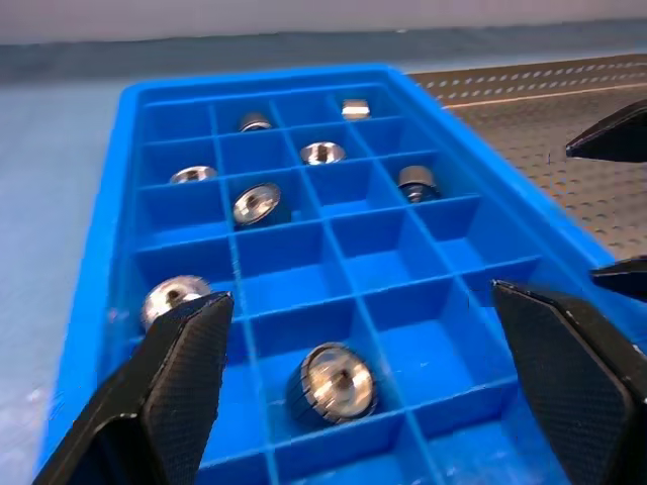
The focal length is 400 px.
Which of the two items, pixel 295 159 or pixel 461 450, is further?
pixel 295 159

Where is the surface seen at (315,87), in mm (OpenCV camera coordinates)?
(-7, -128, 322)

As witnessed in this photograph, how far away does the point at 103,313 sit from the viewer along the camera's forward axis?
14.6 cm

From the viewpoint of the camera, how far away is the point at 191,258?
211mm

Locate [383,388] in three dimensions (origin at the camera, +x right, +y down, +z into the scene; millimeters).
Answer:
(25, 61, 169)

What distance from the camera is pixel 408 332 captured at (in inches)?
8.41

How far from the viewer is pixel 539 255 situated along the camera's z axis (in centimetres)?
20.2

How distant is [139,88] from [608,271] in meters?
0.30

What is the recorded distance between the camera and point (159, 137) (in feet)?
0.97

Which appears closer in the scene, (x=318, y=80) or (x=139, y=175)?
(x=139, y=175)

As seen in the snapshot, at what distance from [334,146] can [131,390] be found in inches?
9.94

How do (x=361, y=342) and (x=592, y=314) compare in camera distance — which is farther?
(x=361, y=342)

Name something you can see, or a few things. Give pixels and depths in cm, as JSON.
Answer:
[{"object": "roller", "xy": [332, 382], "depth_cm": 16.6}]

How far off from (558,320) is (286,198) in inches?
8.11

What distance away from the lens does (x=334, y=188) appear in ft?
0.91

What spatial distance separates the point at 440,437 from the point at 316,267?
0.11 metres

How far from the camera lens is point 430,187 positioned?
26.1 cm

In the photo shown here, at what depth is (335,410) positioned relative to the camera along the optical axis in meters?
0.16
